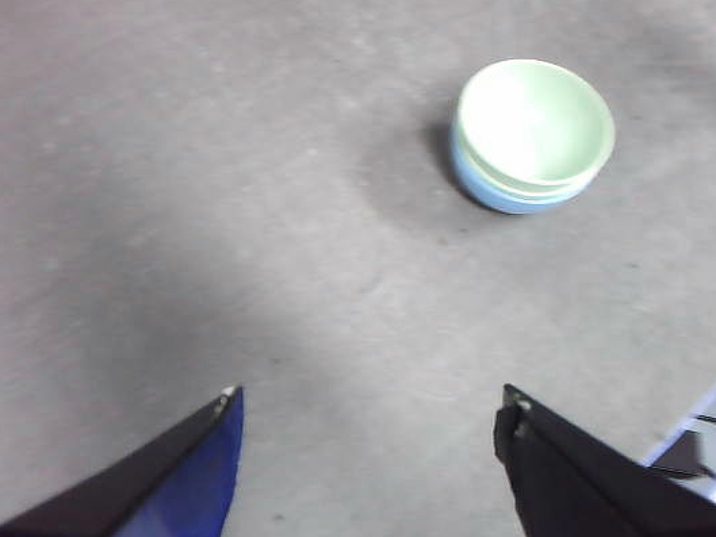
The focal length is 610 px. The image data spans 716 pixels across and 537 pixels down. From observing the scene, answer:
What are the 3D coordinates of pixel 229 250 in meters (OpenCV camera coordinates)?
(-0.115, -0.016, 0.554)

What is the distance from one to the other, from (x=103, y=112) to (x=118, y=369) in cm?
26.6

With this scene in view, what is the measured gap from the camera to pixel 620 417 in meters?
0.515

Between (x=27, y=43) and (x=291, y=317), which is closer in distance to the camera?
(x=291, y=317)

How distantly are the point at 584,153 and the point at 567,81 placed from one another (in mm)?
77

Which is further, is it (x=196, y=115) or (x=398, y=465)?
(x=196, y=115)

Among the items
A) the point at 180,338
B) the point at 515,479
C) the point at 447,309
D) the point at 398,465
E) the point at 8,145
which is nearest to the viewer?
the point at 515,479

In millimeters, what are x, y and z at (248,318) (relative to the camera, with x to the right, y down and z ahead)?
(-94, 43, 526)

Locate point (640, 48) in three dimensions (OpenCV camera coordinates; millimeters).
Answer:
(332, -259, 724)

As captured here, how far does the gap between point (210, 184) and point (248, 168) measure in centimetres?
4.0

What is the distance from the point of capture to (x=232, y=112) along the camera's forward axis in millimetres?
626

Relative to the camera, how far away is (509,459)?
12.0cm

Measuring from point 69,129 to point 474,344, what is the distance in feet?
1.415

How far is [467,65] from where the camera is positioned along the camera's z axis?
687mm

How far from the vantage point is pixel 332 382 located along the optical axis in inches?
19.94

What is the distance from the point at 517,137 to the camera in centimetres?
63.6

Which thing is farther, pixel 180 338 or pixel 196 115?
pixel 196 115

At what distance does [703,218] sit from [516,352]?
0.258 metres

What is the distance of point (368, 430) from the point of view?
0.491m

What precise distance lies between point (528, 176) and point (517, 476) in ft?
1.753

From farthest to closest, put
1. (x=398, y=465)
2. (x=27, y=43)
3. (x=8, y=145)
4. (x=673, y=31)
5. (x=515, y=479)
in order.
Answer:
(x=673, y=31) → (x=27, y=43) → (x=8, y=145) → (x=398, y=465) → (x=515, y=479)

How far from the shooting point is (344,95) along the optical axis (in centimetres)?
65.0

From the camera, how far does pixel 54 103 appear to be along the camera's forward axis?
0.612m
